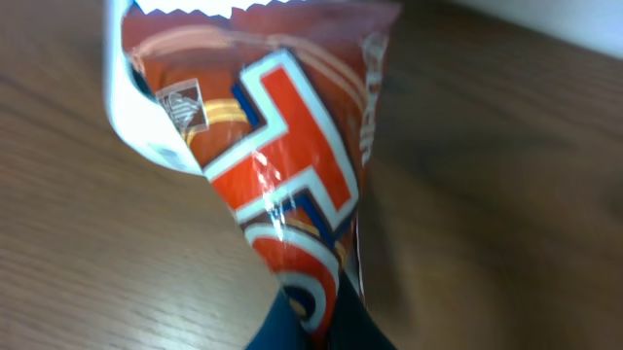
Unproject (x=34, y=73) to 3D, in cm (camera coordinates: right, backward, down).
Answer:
(-15.7, -18.0, -5.8)

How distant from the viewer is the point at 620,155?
0.202 metres

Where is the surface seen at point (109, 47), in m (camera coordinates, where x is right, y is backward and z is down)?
(-0.116, -0.183, -0.074)

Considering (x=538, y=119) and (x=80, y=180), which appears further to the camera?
(x=538, y=119)

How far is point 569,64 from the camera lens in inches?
8.01

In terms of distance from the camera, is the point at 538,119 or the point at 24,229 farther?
the point at 538,119

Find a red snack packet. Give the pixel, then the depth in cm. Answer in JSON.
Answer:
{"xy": [282, 194], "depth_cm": 6.1}

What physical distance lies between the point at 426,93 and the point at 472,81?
0.031 metres

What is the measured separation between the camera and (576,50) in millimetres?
204

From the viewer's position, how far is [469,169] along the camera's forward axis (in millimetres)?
195

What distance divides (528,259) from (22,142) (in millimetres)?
307

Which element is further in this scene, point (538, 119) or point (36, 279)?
point (538, 119)

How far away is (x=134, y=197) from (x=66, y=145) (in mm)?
49

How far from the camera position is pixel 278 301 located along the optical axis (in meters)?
0.071

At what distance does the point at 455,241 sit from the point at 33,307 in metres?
0.245

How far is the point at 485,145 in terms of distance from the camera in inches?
7.74

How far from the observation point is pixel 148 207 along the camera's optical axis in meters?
0.181

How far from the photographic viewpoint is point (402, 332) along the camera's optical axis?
0.614ft
